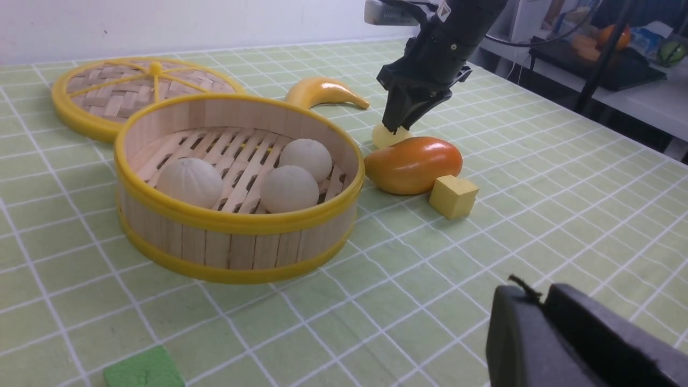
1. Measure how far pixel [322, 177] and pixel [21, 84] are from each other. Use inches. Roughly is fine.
Roughly 16 inches in a straight line.
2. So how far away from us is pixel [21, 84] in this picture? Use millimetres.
Estimated at 586 millimetres.
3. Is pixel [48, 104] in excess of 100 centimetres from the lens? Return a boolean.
false
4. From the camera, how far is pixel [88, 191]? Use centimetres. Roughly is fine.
I'd say 45 centimetres.
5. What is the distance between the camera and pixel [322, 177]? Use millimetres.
Somewhere near 468 millimetres.
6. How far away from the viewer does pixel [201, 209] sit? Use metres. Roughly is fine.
About 0.36 metres from the camera.
